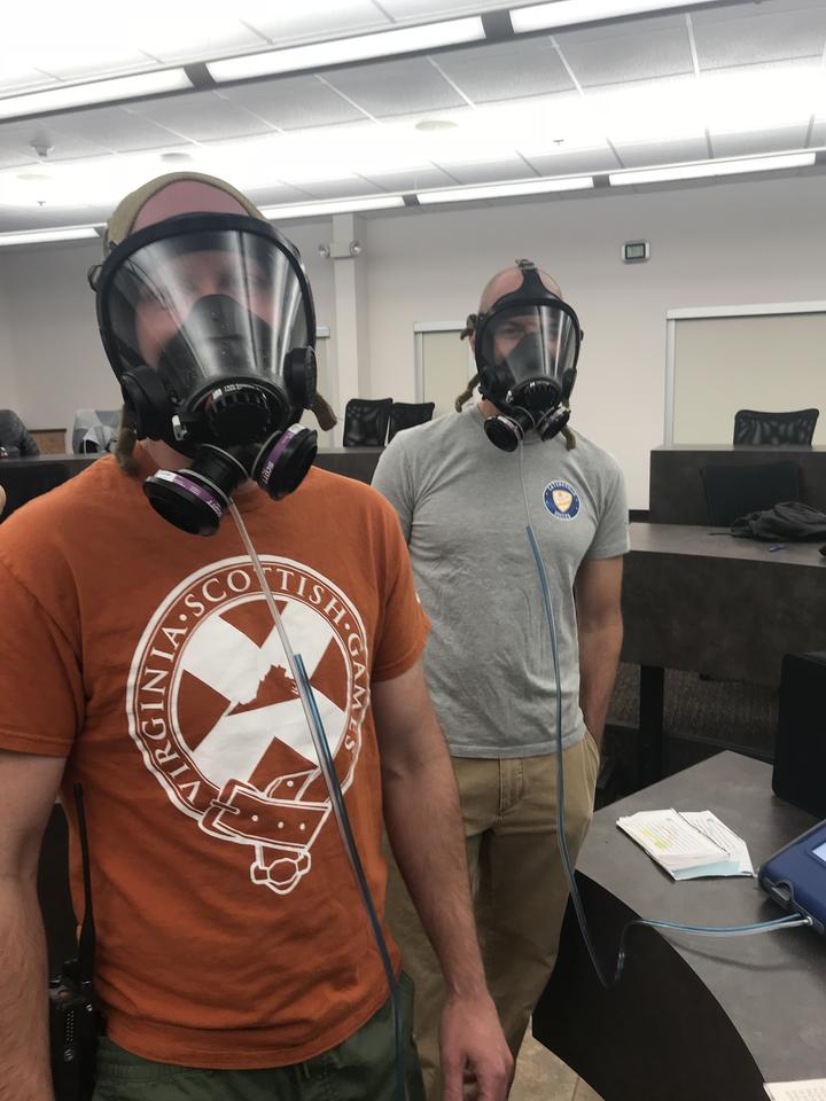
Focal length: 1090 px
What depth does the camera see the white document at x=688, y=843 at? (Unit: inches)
60.4 inches
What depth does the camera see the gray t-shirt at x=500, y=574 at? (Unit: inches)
63.8 inches
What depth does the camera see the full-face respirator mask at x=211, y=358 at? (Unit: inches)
41.1 inches
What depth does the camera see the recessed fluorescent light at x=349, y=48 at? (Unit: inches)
149.0 inches
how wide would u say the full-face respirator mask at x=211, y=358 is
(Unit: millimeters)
195 millimeters
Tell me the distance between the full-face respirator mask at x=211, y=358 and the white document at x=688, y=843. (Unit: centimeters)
96.8 centimeters
